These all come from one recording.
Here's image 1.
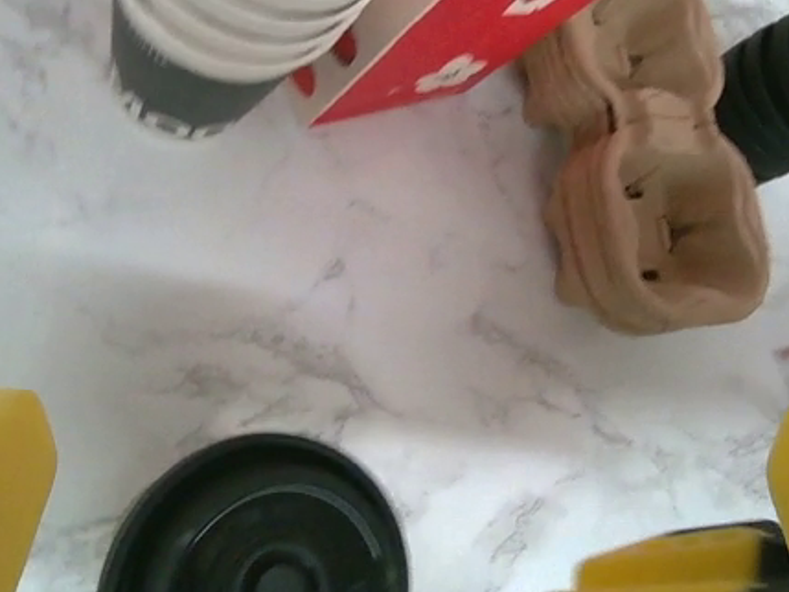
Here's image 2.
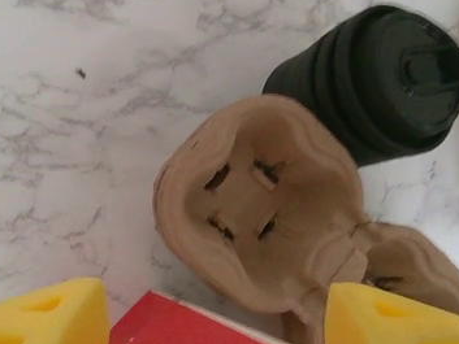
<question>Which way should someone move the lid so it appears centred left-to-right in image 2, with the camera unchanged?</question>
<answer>Left.</answer>
